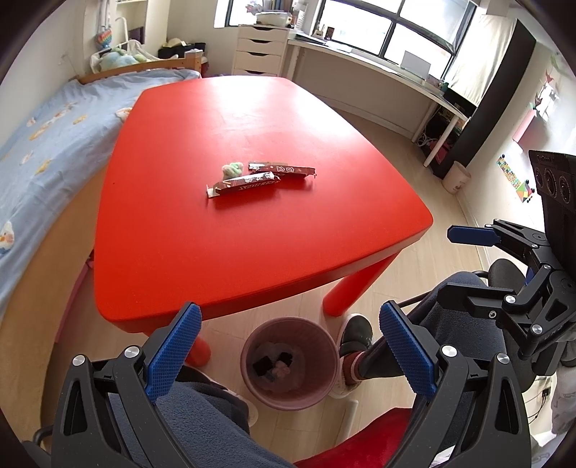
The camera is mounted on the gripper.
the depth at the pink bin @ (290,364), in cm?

56.3 cm.

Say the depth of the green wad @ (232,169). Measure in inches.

10.6 in.

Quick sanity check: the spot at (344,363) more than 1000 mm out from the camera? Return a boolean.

False

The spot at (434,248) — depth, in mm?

1018 mm.

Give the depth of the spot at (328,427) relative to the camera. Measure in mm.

488 mm.

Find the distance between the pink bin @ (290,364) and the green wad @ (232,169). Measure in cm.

53.1 cm.

